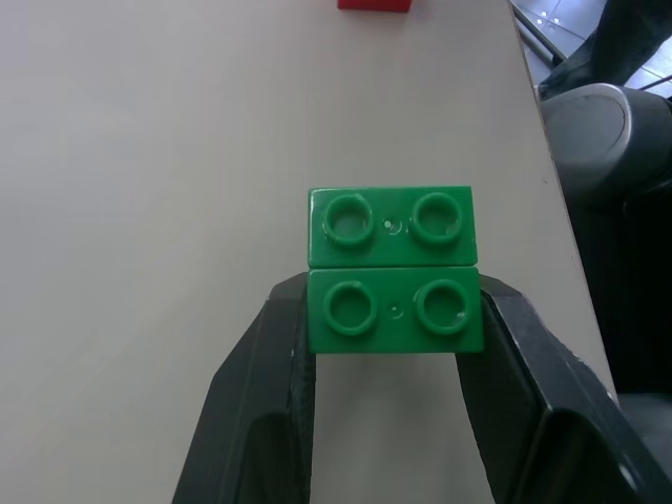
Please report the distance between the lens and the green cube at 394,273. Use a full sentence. The green cube at 394,273 appears at a camera distance of 3.3 inches.
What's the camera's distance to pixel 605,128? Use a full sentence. Pixel 605,128 has a depth from the camera of 12.2 inches.
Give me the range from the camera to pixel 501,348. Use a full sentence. Looking through the camera, pixel 501,348 is about 2.8 inches away.
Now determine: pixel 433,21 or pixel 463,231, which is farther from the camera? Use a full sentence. Between pixel 463,231 and pixel 433,21, the one that lies farther from the camera is pixel 433,21.
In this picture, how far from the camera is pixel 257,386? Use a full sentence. Pixel 257,386 has a depth from the camera of 2.5 inches.
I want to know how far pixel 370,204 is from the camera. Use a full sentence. The range from the camera to pixel 370,204 is 3.3 inches.
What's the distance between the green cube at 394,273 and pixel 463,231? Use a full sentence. The vector from the green cube at 394,273 to pixel 463,231 has a length of 0.6 inches.
